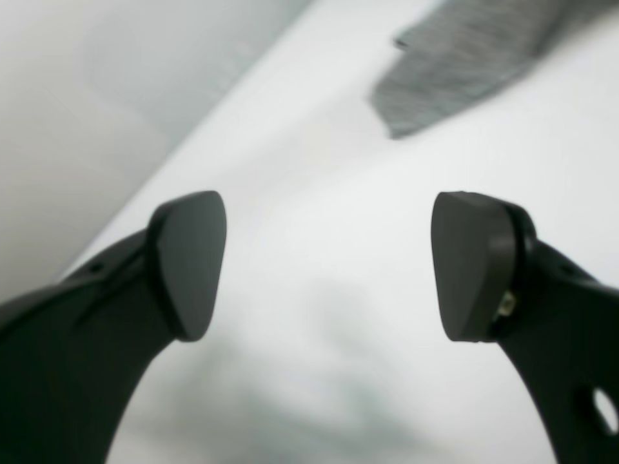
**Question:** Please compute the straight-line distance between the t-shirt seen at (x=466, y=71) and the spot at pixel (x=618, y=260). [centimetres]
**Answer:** 18.2 centimetres.

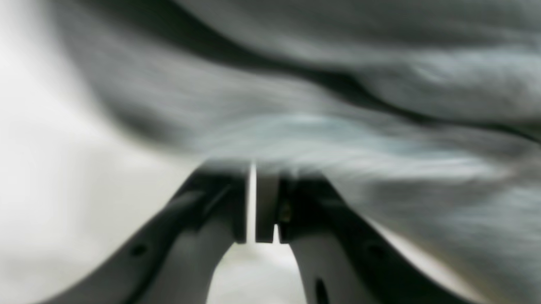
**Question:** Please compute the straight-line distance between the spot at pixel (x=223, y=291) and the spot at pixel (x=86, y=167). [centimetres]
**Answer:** 10.4 centimetres.

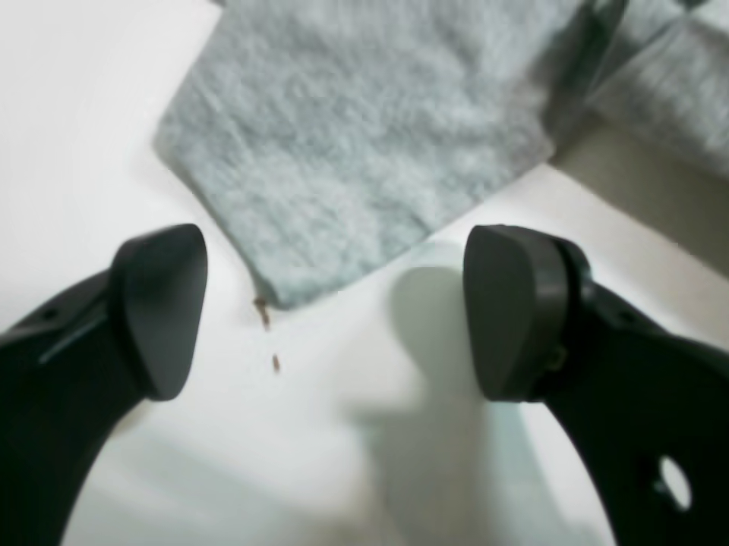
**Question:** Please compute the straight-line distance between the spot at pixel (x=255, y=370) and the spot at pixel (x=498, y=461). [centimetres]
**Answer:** 6.9 centimetres.

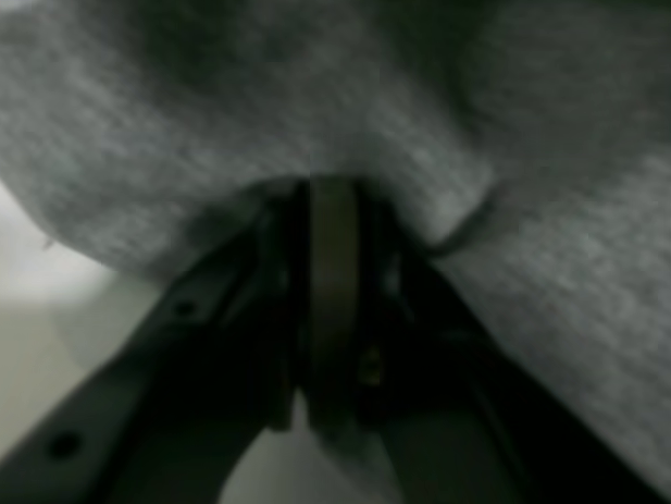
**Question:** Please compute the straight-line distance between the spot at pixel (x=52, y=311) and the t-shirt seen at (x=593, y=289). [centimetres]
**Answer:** 10.4 centimetres.

